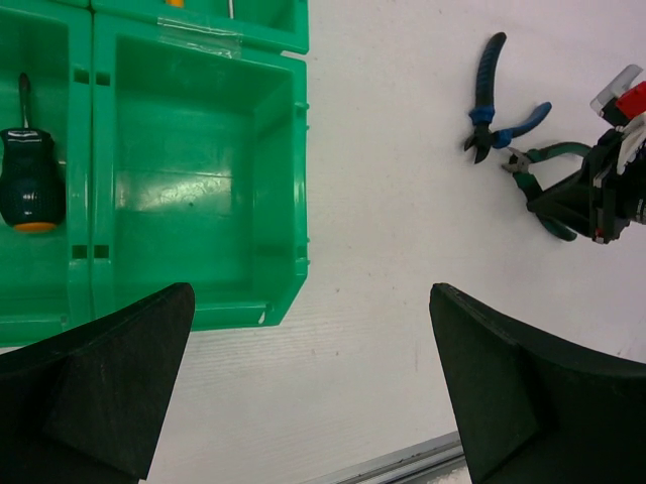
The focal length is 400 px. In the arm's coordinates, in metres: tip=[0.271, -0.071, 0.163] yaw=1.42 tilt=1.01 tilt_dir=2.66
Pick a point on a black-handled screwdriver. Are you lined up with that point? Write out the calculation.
Black-handled screwdriver: pixel (30, 176)
Where the gripper would land, going straight down: (217, 276)
Gap right in the image ~ -0.112 m
Gap up in the image ~ 0.060 m
Image right, in the arm's axes = (cos(yaw), sin(yaw)) = (cos(1.42), sin(1.42)) = (0.150, 0.989)
Image up, in the arm's axes = (-sin(yaw), cos(yaw)) = (-0.989, 0.150)
Move = gap right * image right + gap up * image up = -0.112 * (0.150, 0.989) + 0.060 * (-0.989, 0.150) = (-0.076, -0.102) m
Target = tip + move = (0.271, -0.071) + (-0.076, -0.102) = (0.195, -0.173) m
Distance to move = sqrt((-0.076)**2 + (-0.102)**2) = 0.127 m
Lined up (within 0.02 m)? 0.127 >= 0.02, so no
